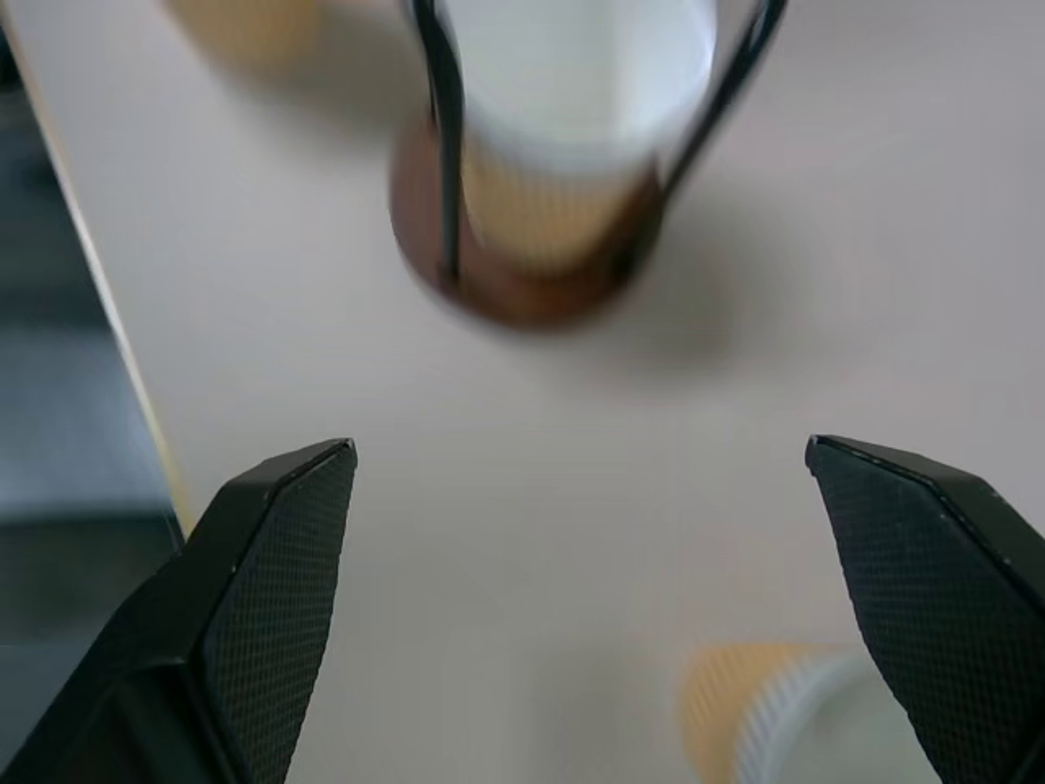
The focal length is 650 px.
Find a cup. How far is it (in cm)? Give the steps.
Location: (252, 33)
Endpoints: (191, 35), (314, 35)
Size in pixels = 314 - 191 = 123 px
Physical size: about 4.6 cm
Distance = focal length * physical size / size in pixels = 650 * 4.6 / 123 = 24.3 cm
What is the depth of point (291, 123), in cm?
24.7
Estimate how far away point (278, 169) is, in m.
0.244
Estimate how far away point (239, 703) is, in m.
0.062
